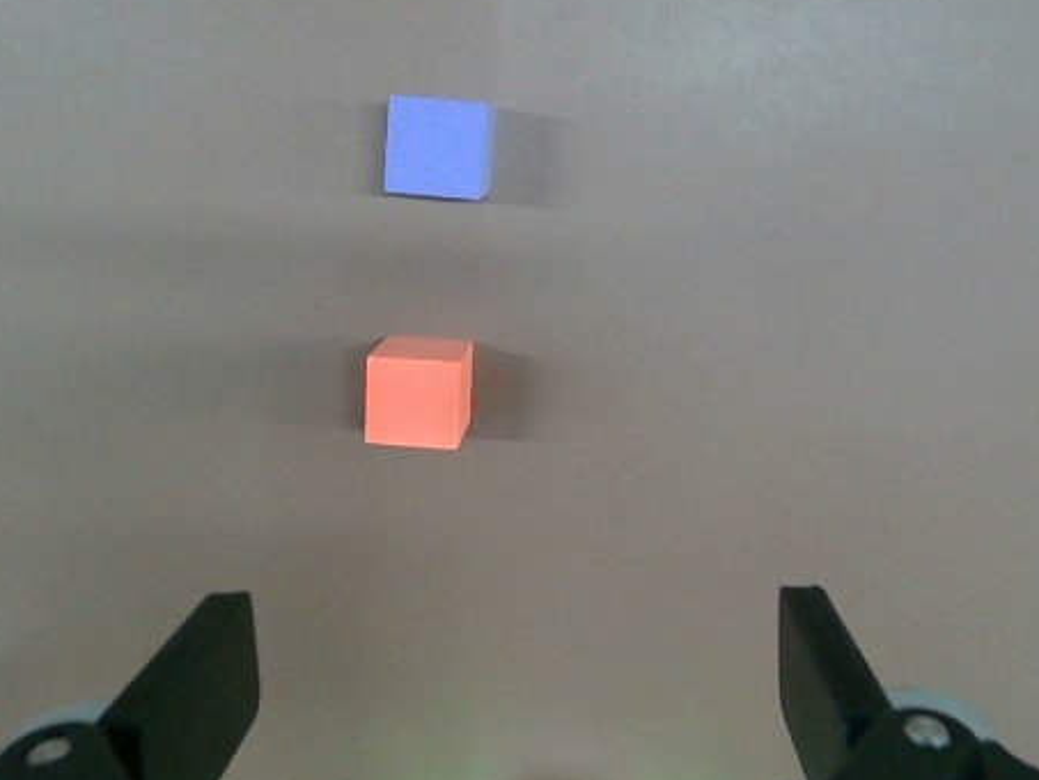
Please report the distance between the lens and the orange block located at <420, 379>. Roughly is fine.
58 cm.
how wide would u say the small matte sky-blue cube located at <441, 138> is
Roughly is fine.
7 cm.
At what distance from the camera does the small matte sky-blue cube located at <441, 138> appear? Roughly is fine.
55 cm.
